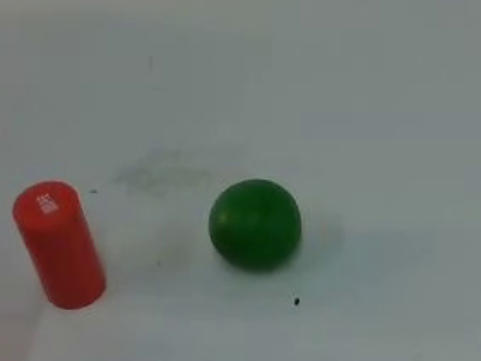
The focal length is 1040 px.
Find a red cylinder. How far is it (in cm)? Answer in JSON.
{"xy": [47, 209], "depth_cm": 45.5}
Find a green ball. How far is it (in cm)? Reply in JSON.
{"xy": [255, 214], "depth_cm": 48.2}
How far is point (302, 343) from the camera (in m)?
0.479
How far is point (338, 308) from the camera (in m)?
0.491
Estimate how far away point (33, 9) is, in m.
0.651
